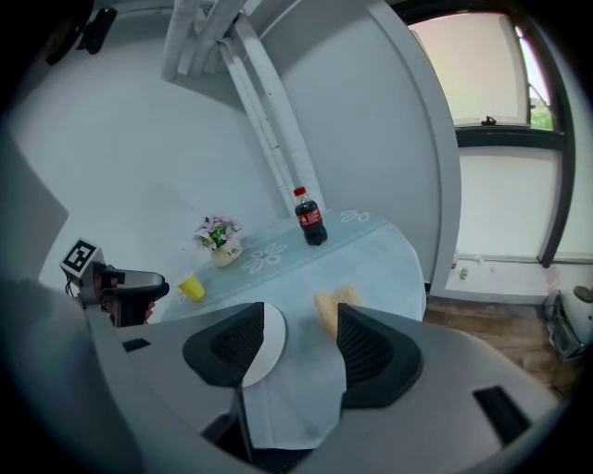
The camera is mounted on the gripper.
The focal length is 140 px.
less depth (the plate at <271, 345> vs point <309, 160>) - The plate at <271, 345>.
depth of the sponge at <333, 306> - 6.7 in.
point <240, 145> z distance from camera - 33.9 in.
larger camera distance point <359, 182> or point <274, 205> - Point <274, 205>.
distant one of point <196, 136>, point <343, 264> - Point <196, 136>.
